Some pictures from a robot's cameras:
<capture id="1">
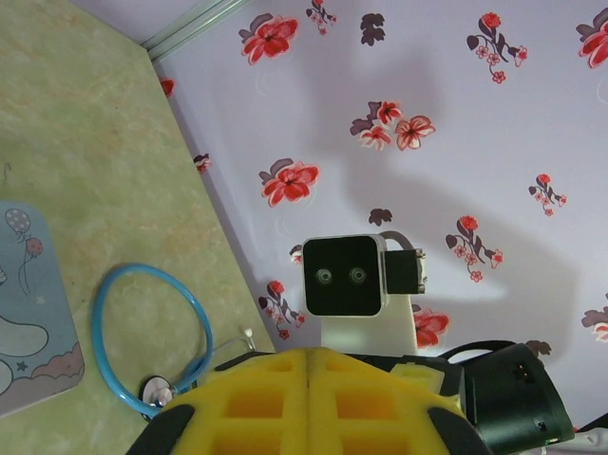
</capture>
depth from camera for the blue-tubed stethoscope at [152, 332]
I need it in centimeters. Maybe 41.4 cm.
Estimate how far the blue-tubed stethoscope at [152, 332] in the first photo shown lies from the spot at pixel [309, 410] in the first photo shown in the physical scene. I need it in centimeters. 39.9 cm or so.
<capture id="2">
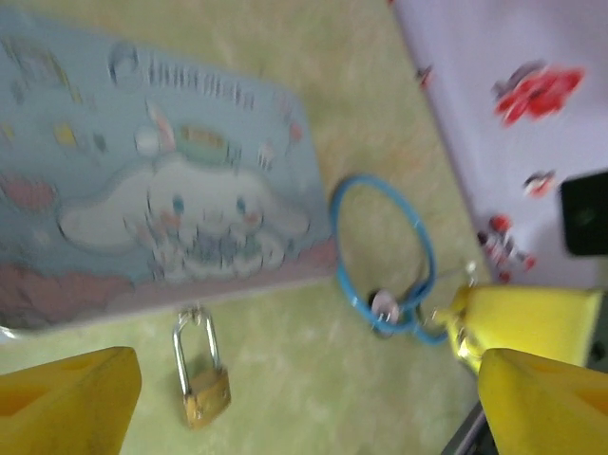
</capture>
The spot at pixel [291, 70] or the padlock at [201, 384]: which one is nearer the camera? It's the padlock at [201, 384].
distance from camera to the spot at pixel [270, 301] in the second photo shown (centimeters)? 28.3 cm or so.
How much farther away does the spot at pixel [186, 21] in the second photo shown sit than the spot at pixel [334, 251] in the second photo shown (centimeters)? 7.2 cm, approximately.
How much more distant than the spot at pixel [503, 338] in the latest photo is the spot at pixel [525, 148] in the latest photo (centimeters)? Depth difference is 46.6 cm.
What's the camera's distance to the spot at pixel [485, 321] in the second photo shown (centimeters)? 12.7 cm.
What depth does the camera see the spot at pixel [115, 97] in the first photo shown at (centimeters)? I'd estimate 54.6 cm.
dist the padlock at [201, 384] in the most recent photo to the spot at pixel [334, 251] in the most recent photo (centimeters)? Best guess: 10.9 cm.
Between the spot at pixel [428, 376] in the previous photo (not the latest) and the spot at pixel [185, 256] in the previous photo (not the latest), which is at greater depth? The spot at pixel [185, 256] in the previous photo (not the latest) is further away.
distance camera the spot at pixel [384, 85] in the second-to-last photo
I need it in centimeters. I'd say 66.8 cm.
